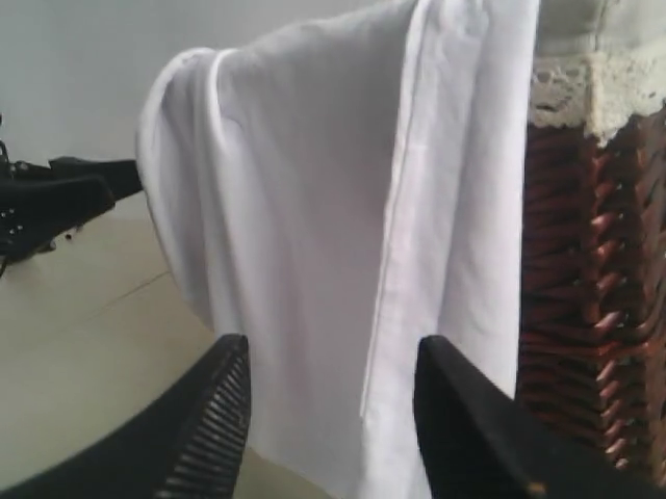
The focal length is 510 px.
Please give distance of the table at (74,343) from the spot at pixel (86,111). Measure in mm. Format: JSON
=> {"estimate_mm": 564}
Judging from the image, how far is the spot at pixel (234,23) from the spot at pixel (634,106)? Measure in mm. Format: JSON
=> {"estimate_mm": 739}
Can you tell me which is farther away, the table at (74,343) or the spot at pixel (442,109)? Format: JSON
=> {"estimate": "table at (74,343)"}
